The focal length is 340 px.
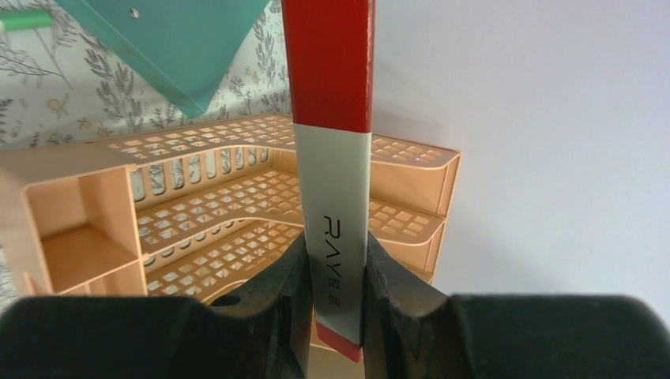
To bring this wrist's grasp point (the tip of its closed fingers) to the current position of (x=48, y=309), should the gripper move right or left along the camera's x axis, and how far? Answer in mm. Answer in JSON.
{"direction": "left", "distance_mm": 28}

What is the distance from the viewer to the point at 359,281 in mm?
111

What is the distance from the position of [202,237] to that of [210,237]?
1.1 cm

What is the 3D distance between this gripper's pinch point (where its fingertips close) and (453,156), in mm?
241

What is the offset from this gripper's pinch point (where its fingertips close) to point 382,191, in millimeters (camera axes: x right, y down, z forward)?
(56, -21, 286)

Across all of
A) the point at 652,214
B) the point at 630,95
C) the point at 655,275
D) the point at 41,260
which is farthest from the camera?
the point at 655,275

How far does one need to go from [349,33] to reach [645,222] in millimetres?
440

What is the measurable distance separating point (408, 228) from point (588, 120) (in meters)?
0.213

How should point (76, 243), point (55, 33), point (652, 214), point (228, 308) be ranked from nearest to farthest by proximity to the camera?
point (228, 308) → point (55, 33) → point (76, 243) → point (652, 214)

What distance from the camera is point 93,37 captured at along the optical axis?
0.288 metres

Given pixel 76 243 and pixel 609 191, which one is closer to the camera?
pixel 76 243

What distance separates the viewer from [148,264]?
389 millimetres

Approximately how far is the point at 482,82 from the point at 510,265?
0.255 meters

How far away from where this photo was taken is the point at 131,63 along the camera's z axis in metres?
0.315

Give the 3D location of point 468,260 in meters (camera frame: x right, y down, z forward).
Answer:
(0.194, 0.100, 0.507)

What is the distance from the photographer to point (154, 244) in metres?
0.304

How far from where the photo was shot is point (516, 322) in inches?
1.26

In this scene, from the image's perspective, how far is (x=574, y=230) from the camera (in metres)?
0.403

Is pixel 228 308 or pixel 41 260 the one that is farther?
pixel 41 260

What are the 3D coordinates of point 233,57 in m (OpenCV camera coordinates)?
(-0.125, -0.163, 0.406)

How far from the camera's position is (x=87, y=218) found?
1.034 feet

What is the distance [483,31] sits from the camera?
35.9 centimetres

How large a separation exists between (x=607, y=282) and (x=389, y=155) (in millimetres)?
320

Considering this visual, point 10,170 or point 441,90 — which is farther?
point 441,90

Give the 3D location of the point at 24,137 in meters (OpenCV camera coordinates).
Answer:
(-0.248, -0.044, 0.268)

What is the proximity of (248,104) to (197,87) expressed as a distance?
97 mm

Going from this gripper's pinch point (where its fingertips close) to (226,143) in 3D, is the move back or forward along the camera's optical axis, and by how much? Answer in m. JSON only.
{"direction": "forward", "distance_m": 0.189}
